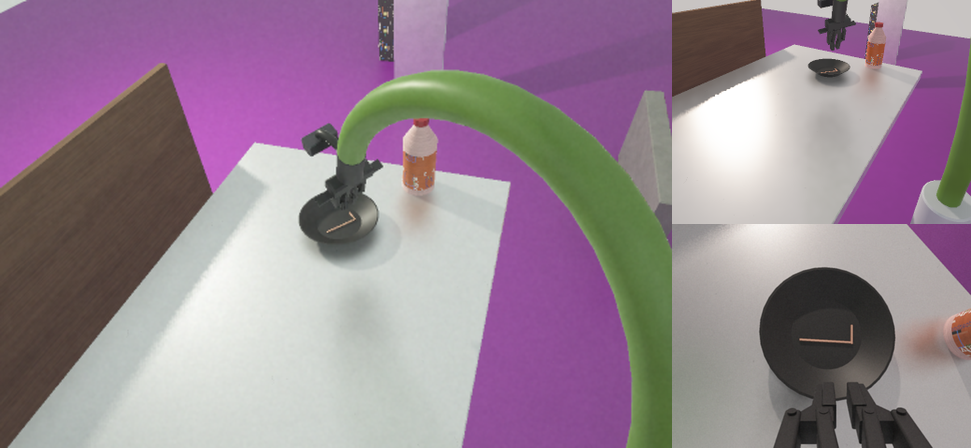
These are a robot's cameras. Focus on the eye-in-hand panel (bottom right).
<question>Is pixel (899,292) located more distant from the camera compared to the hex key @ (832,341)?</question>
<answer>Yes</answer>
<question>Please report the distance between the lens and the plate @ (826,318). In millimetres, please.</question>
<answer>257</answer>
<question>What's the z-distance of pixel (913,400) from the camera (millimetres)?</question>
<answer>255</answer>
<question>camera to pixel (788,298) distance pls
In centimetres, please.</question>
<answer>24.4</answer>
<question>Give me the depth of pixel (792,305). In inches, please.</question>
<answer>9.8</answer>
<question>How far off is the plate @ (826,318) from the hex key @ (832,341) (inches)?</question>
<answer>1.2</answer>
